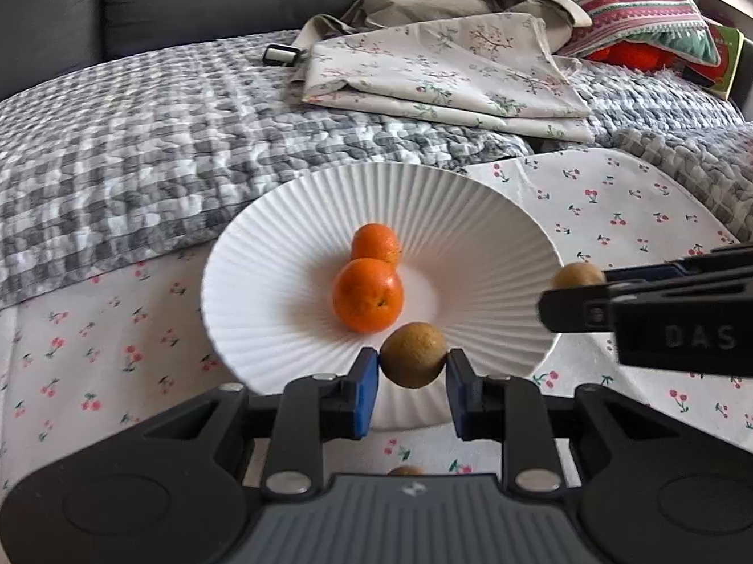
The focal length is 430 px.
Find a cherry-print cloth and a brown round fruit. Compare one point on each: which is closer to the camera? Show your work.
Cherry-print cloth: at (62, 370), depth ≈ 20.6 cm
Brown round fruit: at (413, 352), depth ≈ 14.2 cm
Comparison: 14.2 < 20.6
Closer to the camera: brown round fruit
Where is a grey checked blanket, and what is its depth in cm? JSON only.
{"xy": [115, 164], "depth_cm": 28.1}
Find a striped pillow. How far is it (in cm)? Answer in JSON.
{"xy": [632, 2], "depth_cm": 49.0}
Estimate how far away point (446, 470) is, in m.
0.196
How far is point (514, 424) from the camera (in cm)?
8.0
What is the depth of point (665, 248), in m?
0.316
